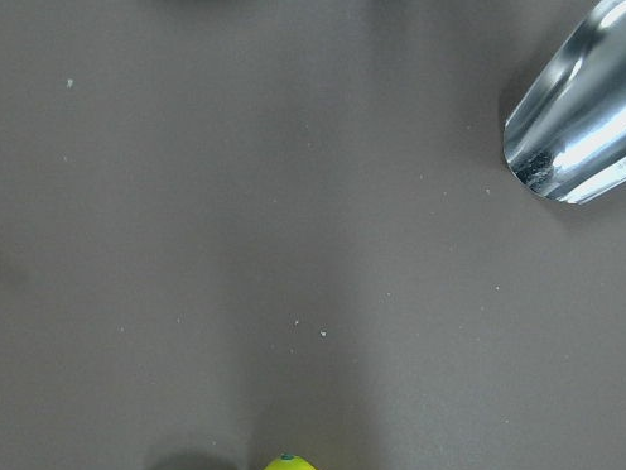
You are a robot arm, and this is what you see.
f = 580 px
Along the viewing direction, how far away is the spot at <265, 104>?
A: 241 mm
B: 393 mm
B

Identify the one closer to the camera: the spot at <9, 91> or the spot at <620, 463>.
A: the spot at <620, 463>
B: the spot at <9, 91>
A

Tell me the distance between the camera and the spot at <572, 306>.
A: 645 mm
B: 364 mm
C: 1142 mm
D: 206 mm
B

